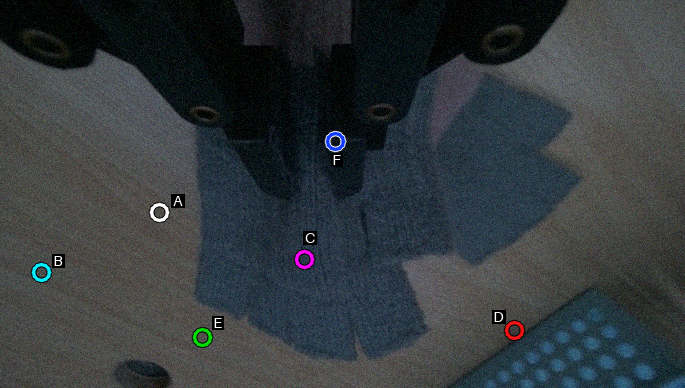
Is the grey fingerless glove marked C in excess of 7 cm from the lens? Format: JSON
{"result": true}
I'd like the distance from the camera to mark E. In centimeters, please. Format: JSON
{"result_cm": 29.3}
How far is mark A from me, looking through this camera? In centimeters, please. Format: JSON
{"result_cm": 23.5}
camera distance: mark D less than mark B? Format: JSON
{"result": false}
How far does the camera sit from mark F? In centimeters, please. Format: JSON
{"result_cm": 7.6}
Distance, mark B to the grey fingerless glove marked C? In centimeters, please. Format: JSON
{"result_cm": 25.7}
